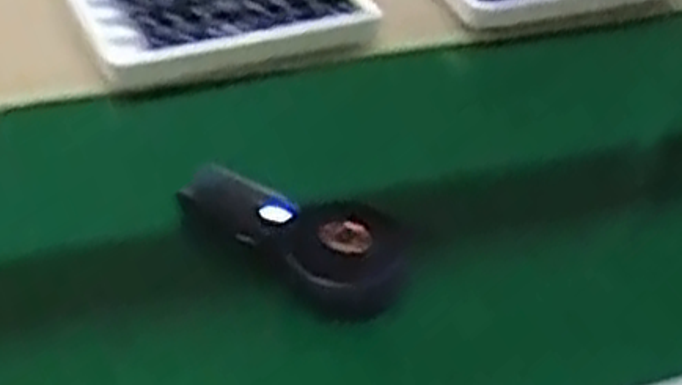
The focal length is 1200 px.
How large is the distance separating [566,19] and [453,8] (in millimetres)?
109

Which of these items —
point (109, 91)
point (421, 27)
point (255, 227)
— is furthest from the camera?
point (421, 27)

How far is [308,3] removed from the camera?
3.350 feet

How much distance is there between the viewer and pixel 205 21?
100.2cm

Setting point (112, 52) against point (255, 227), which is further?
point (112, 52)

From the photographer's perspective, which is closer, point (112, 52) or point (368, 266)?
point (368, 266)

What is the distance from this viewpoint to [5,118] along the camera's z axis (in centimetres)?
94.0

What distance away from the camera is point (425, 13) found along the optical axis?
105.1 centimetres

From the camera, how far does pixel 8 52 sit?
98.9 cm

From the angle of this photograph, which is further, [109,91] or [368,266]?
[109,91]

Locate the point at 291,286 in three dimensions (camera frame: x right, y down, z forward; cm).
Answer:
(-3.4, 6.5, 83.9)

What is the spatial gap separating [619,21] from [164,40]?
1.382 ft

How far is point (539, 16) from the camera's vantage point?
1.056 meters

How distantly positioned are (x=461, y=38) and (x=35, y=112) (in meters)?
0.370

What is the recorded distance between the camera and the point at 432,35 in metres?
1.054

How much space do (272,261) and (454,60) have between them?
312 mm

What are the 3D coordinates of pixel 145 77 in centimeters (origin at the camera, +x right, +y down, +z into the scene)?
(-15.7, -9.2, 96.2)

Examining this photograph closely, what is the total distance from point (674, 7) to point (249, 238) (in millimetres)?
487

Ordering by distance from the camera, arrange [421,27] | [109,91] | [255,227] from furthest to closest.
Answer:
[421,27] > [109,91] > [255,227]

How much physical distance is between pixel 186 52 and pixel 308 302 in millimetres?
259

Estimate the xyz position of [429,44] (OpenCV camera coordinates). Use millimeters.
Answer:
(78, -130, 1057)

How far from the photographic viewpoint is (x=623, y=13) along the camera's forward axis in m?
1.095

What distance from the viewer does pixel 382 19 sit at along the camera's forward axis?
1.036 m
